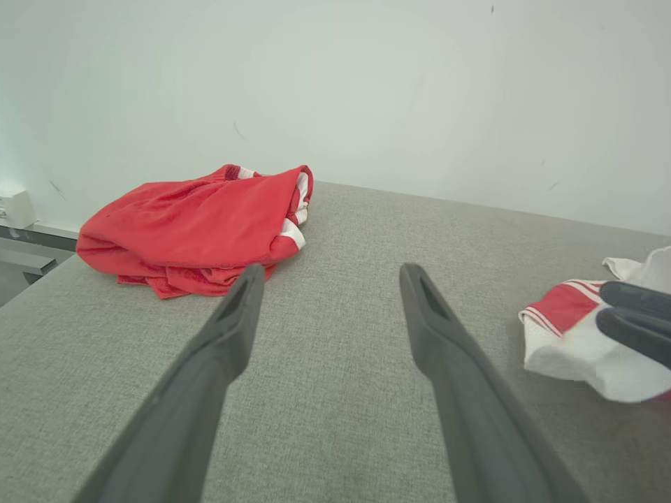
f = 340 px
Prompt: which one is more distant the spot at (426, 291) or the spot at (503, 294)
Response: The spot at (503, 294)

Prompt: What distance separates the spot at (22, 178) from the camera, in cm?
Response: About 77.6 cm

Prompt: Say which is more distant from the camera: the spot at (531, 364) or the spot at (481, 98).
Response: The spot at (481, 98)

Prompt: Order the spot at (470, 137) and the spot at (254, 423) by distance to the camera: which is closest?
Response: The spot at (254, 423)

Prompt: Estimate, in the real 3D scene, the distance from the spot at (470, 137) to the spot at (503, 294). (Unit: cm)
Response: About 39.0 cm

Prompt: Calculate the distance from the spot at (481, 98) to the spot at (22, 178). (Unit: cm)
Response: About 101.8 cm

